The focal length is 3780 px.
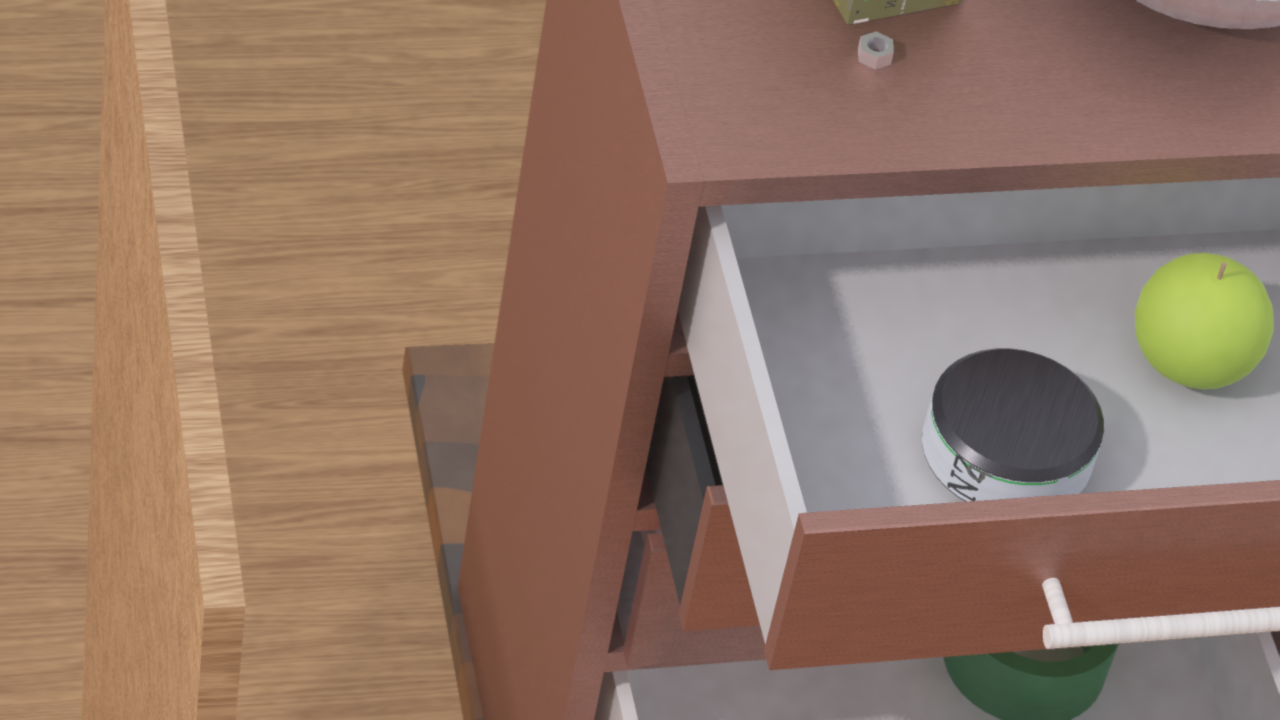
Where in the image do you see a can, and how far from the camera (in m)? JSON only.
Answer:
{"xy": [1011, 427], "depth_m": 1.820}

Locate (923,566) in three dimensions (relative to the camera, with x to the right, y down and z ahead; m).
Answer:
(0.128, 0.094, 1.710)

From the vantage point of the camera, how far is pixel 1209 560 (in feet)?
5.739

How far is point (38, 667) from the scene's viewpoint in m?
3.446

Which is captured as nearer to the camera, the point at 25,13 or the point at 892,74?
the point at 892,74

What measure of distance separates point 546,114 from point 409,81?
198.1 centimetres

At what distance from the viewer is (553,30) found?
201.6 cm

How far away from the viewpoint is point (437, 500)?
2457mm

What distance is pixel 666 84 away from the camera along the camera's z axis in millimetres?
1823

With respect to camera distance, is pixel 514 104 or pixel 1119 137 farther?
pixel 514 104

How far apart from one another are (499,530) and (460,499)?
0.208 meters

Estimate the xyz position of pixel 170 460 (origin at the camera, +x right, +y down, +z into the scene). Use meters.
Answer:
(-0.246, 0.053, 1.976)

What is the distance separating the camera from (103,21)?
4012 millimetres

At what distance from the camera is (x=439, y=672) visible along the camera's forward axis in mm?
3501

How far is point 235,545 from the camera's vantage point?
1.858 metres

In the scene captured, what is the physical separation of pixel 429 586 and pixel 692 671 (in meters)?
1.377

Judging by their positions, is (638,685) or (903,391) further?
(638,685)

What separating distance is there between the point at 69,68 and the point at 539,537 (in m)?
1.945
